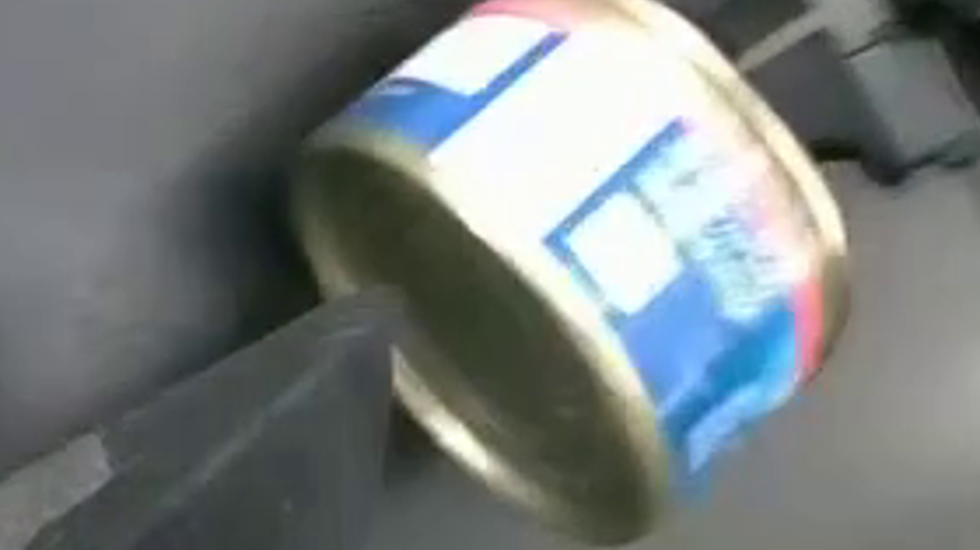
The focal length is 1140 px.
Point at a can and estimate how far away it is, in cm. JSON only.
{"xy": [565, 180], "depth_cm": 14.9}
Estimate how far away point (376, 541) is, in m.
0.20
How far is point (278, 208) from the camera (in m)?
0.20
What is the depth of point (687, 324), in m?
0.15
